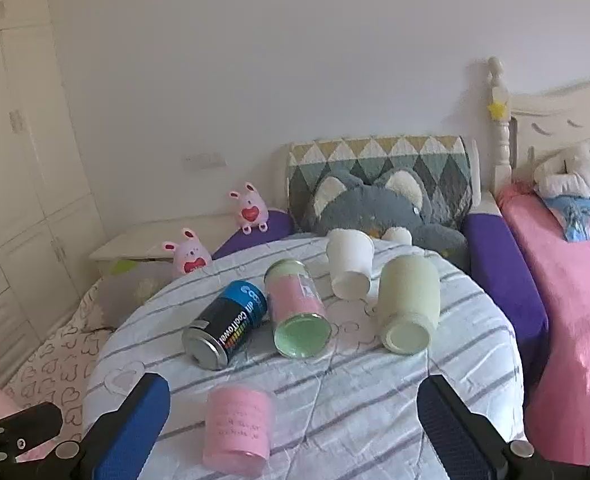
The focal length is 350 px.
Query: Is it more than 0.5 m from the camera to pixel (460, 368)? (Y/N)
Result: N
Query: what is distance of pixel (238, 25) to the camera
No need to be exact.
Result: 1.28 m
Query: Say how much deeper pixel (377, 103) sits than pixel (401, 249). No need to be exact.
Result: 0.67 m
